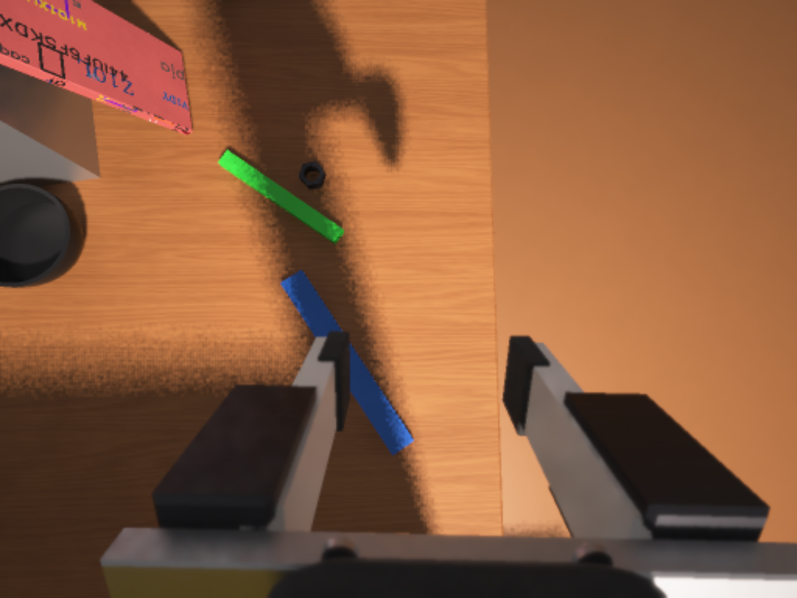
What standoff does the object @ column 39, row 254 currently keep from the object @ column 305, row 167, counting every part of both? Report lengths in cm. 14.7 cm.
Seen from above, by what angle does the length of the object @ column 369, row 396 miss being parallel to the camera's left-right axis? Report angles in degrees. 56 degrees.
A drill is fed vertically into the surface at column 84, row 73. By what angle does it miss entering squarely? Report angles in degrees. 59 degrees.
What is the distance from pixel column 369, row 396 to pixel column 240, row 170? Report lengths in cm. 18.0 cm.
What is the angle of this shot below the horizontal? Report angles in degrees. 84 degrees.
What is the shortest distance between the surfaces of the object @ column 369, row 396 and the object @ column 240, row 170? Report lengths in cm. 2.8 cm.
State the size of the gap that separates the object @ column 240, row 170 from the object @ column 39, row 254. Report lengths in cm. 9.8 cm.
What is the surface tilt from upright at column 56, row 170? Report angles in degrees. 0 degrees.
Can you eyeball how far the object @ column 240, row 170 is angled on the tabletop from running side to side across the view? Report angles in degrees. 34 degrees.
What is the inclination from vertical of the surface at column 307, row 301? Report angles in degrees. 89 degrees.
